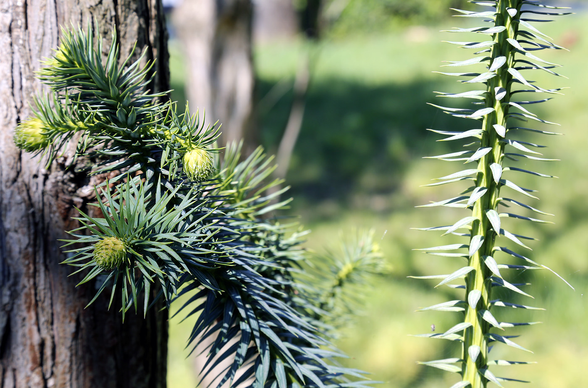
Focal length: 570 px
Along the optical axis, the spot at pixel (58, 199) is offset behind the spot at pixel (213, 304) by 7.6 cm.
The young green cone at (30, 135) sits 36.4 cm from the camera.
From the viewpoint of this photo, the spot at pixel (75, 13) is 48.6 cm away.
